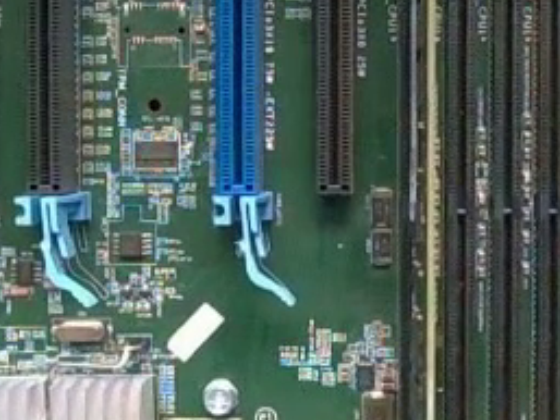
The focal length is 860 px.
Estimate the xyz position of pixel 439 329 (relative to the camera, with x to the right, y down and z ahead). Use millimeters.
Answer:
(36, 27, 191)

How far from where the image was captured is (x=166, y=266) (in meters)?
0.198

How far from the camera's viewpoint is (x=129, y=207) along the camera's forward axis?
0.650ft

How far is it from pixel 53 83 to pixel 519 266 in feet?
0.361

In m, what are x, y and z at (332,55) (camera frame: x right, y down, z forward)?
(0.012, -0.034, 0.190)

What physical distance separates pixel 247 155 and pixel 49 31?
0.166 ft

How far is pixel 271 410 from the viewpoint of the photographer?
19.8 centimetres

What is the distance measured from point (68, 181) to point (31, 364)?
43mm

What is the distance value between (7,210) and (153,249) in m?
0.034

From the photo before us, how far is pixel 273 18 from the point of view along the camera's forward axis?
0.633 feet

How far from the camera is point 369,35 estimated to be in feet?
0.627

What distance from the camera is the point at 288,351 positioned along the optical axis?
19.7 centimetres

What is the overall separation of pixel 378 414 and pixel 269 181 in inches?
2.29

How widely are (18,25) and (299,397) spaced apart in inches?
4.11

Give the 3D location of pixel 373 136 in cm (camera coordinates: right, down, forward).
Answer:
(2.1, -1.7, 19.2)

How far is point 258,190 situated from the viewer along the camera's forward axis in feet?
0.618

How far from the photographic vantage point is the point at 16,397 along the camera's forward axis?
192 mm

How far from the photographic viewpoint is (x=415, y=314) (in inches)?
7.55
